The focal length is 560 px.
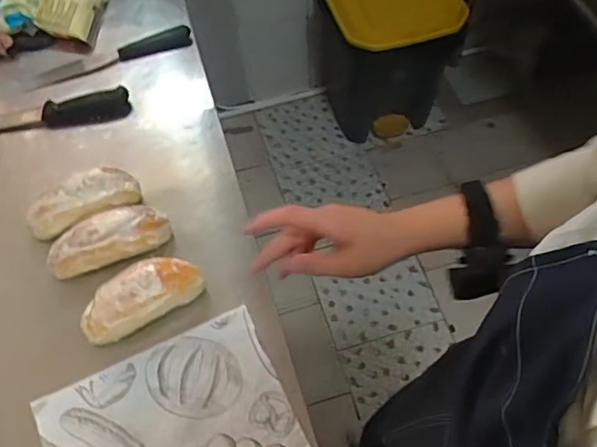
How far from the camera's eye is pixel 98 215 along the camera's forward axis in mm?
680

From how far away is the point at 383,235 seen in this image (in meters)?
0.504

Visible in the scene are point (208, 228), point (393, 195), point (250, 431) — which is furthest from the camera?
point (393, 195)

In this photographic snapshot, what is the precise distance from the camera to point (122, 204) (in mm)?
728

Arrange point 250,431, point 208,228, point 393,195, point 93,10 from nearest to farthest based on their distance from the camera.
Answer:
point 250,431 < point 208,228 < point 93,10 < point 393,195

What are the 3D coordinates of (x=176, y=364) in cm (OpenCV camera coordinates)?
(-13.7, 15.9, 63.0)

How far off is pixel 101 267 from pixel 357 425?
34.00 inches

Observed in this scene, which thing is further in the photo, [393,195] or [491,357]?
[393,195]

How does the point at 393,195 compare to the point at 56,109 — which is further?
the point at 393,195

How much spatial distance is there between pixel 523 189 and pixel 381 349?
3.223 ft

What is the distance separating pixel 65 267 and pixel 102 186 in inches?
4.44

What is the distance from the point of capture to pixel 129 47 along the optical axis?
90.4cm

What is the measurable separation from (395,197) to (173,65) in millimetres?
980

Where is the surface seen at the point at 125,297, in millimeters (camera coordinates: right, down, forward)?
(-195, 83, 631)

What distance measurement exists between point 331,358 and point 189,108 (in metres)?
0.806

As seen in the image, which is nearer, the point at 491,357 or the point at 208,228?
the point at 491,357

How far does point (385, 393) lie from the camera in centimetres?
137.5

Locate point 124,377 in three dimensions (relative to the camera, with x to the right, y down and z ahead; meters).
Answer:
(-0.196, 0.173, 0.627)

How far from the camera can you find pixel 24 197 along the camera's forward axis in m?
0.805

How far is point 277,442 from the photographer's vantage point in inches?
23.23

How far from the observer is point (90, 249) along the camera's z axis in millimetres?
671

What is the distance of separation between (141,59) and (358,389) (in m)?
0.919

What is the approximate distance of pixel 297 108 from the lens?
1.865 meters
